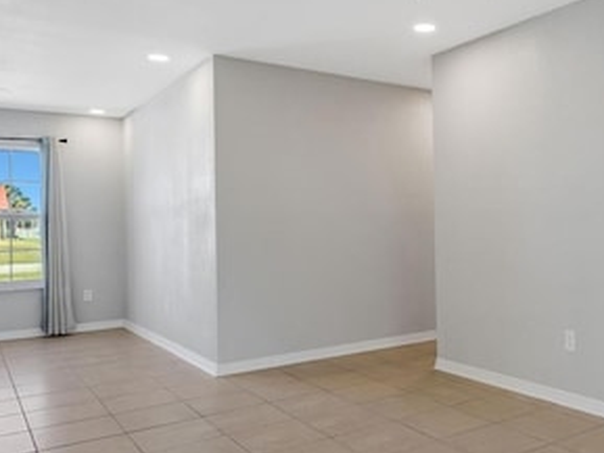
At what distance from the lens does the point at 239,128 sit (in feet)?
16.6

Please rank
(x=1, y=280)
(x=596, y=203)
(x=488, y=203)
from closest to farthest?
(x=596, y=203)
(x=488, y=203)
(x=1, y=280)

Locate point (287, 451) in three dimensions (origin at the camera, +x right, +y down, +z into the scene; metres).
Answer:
(-0.04, 1.18, 3.27)

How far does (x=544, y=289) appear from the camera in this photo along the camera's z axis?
3.67m

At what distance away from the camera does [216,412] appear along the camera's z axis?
13.3ft

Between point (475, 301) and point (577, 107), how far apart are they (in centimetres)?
161

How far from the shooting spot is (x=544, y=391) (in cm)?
369

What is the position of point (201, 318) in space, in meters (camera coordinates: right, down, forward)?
(-0.77, 0.76, 5.32)

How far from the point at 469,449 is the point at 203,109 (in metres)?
3.46

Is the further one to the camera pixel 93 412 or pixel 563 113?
pixel 93 412

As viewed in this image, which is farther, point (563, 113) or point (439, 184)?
point (439, 184)

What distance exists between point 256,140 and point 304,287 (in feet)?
4.23

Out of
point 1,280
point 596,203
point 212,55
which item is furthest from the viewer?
point 1,280

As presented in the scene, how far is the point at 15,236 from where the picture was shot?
7.63m

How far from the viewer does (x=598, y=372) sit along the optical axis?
10.8ft

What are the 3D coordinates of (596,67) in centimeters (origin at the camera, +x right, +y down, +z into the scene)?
(175, -95, 328)

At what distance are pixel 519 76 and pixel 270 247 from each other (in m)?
2.44

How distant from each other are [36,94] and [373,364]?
14.0 feet

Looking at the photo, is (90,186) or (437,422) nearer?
(437,422)

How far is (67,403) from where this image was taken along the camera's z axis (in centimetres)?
455

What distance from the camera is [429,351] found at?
17.4 ft

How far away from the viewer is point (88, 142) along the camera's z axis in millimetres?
7710

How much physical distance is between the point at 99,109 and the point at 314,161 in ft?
10.4
